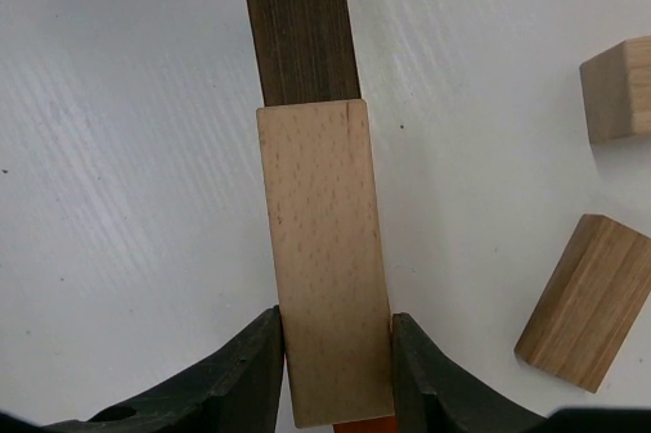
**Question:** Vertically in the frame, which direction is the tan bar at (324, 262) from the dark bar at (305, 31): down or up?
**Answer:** down

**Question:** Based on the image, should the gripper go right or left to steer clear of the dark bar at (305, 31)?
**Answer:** right

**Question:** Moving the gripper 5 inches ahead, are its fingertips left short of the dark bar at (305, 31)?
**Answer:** no

